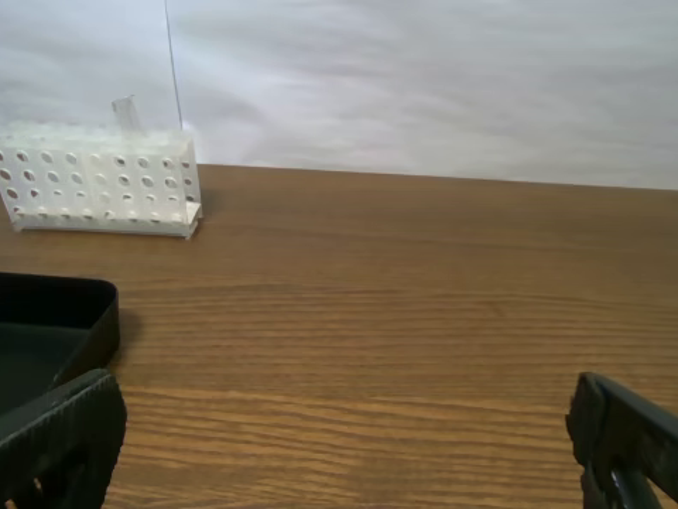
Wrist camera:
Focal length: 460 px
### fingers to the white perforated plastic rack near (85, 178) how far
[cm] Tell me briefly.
The white perforated plastic rack near (85, 178) is located 43.0 cm from the end effector's fingertips.

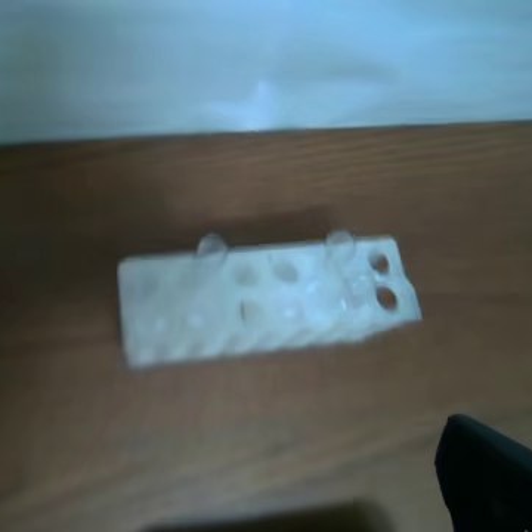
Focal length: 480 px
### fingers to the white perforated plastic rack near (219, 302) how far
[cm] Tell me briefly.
The white perforated plastic rack near (219, 302) is located 18.8 cm from the end effector's fingertips.

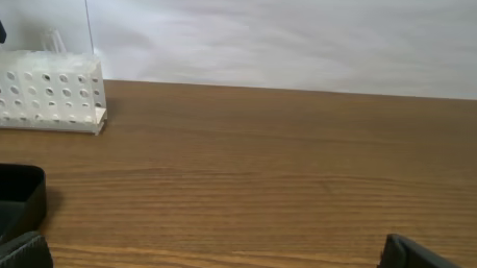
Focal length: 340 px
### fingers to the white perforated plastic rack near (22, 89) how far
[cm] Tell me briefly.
The white perforated plastic rack near (22, 89) is located 42.8 cm from the end effector's fingertips.

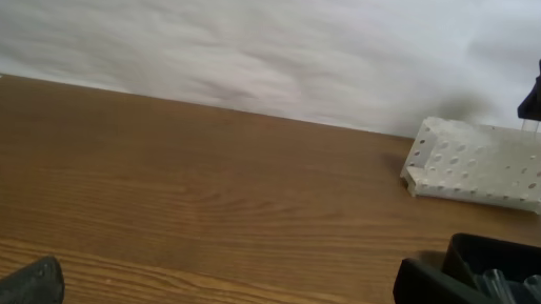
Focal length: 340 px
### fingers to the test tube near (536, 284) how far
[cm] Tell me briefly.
The test tube near (536, 284) is located 38.8 cm from the end effector's fingertips.

